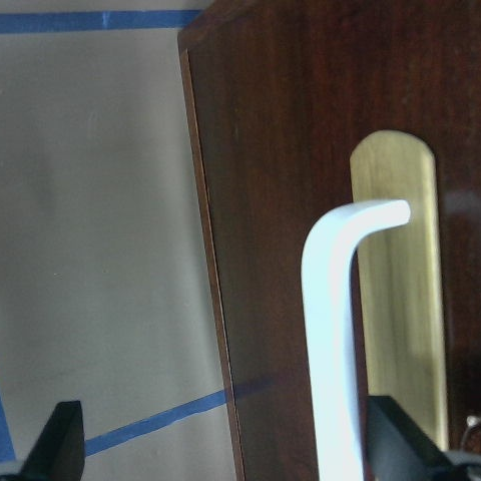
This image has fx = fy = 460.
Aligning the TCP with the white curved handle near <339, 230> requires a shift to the right.
